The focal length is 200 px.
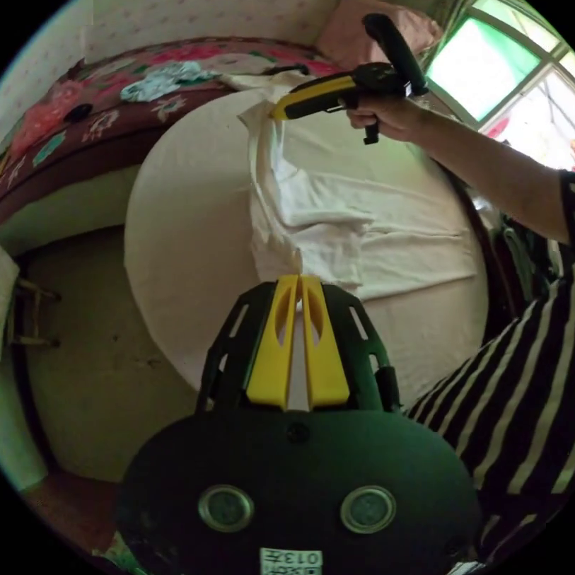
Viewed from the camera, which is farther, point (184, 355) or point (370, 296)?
point (370, 296)

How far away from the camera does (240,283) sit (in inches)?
10.63

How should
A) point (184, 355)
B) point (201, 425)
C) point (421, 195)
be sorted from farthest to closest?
point (421, 195) → point (184, 355) → point (201, 425)

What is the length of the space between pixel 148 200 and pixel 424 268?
54.3 centimetres

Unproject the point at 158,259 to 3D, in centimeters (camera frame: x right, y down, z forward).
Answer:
(-18.3, -3.7, 24.9)

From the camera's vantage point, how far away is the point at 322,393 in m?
0.06

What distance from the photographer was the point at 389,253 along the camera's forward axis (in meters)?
0.35

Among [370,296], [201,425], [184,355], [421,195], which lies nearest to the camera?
[201,425]

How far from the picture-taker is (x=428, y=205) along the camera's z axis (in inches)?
17.22

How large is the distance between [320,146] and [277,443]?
1.663 feet

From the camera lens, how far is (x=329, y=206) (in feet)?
1.12

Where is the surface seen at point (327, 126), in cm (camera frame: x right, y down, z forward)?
(10.2, -43.0, 42.2)

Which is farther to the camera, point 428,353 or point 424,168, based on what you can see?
point 424,168

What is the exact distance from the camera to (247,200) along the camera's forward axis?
0.30 metres

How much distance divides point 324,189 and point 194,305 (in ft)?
1.00

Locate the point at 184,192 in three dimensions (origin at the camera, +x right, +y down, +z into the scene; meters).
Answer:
(-0.171, -0.152, 0.281)

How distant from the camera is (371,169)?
1.349ft

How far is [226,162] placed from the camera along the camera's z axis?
1.033 feet

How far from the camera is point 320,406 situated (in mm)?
61

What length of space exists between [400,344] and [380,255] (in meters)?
0.17

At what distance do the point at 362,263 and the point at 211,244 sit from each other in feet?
0.80

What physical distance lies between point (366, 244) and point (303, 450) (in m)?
0.34
